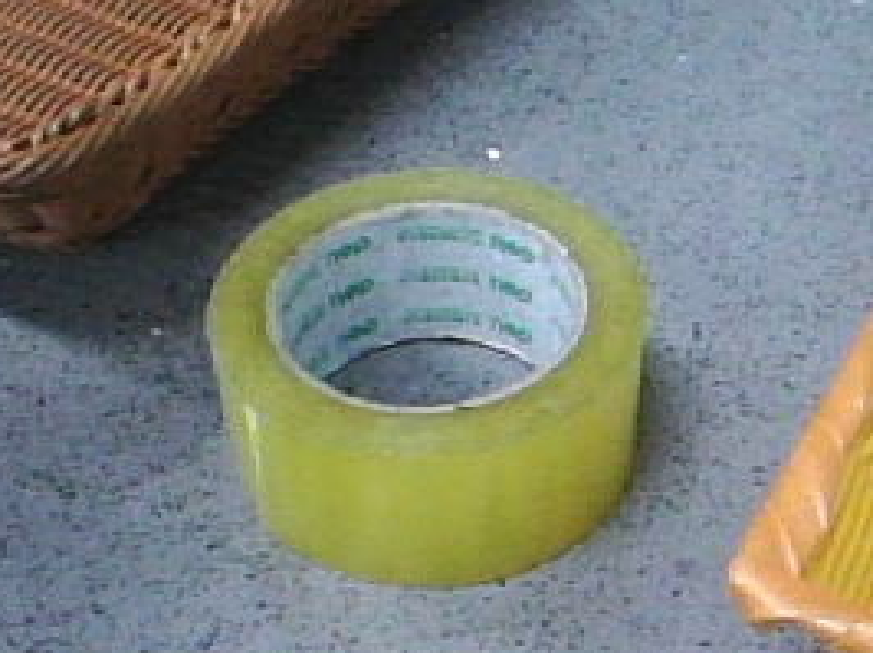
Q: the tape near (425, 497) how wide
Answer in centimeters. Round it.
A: ~10 cm.
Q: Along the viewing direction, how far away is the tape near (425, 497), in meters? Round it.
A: ~0.38 m.
